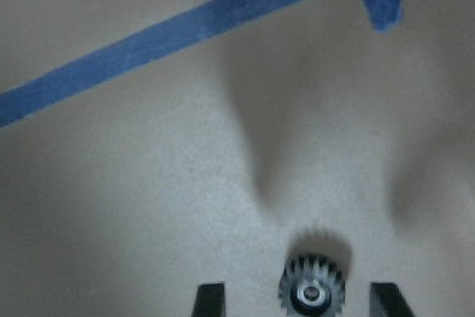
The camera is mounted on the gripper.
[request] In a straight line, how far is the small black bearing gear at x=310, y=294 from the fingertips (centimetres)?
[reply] 3.0 cm
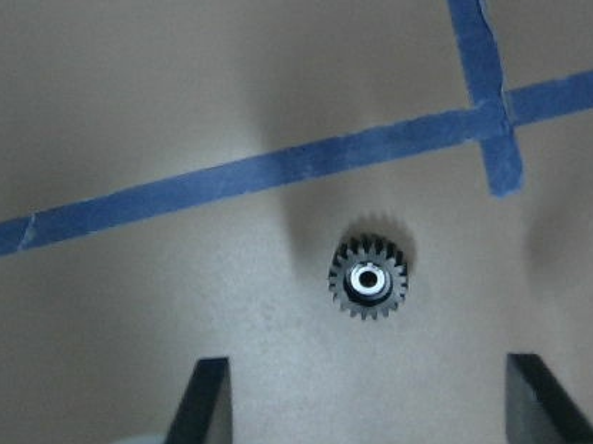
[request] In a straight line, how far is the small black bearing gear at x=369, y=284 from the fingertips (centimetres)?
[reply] 3.4 cm
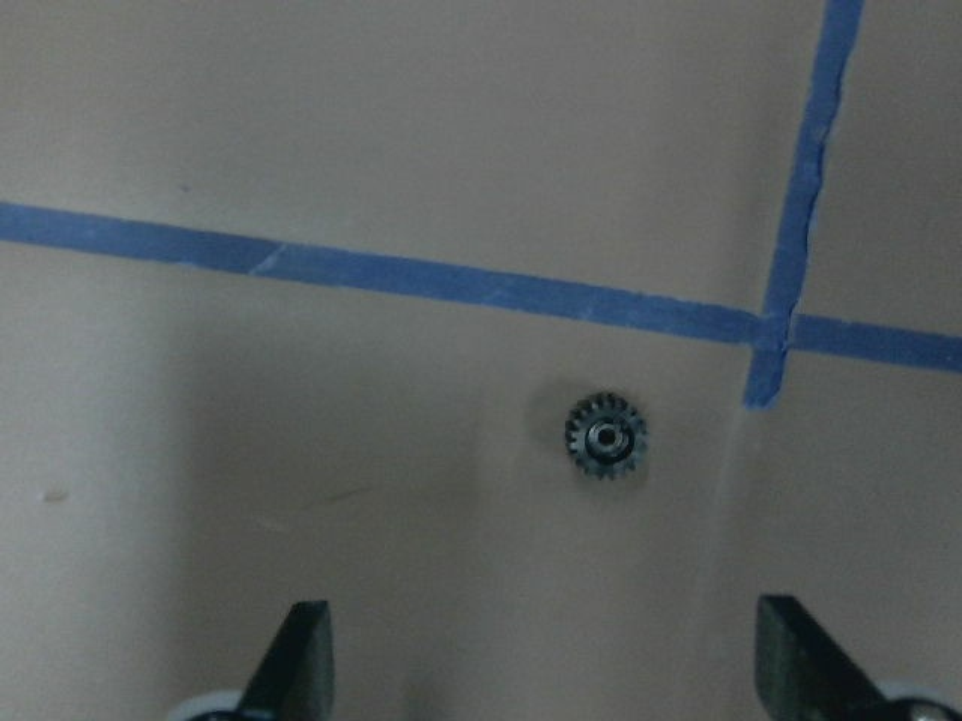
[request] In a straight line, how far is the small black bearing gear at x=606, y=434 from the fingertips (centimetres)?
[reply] 5.5 cm
